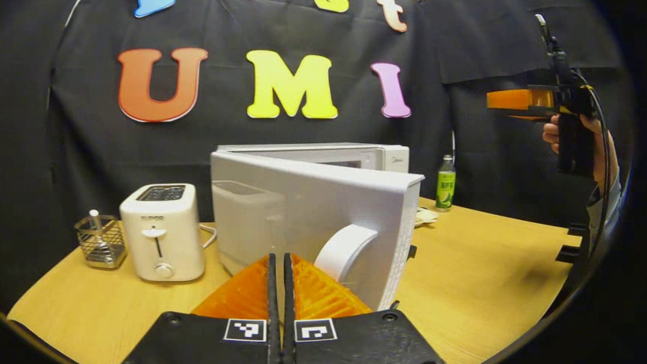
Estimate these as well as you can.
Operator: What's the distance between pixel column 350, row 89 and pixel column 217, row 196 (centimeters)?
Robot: About 75.7 centimeters.
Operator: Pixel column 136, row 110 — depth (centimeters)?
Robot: About 52.5 centimeters.
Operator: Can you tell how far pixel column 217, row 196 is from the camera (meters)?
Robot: About 0.326 meters.
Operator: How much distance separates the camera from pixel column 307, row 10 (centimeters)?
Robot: About 76.1 centimeters.
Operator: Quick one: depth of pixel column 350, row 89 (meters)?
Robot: About 0.881 meters.
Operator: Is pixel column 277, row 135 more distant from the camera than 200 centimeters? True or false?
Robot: False.
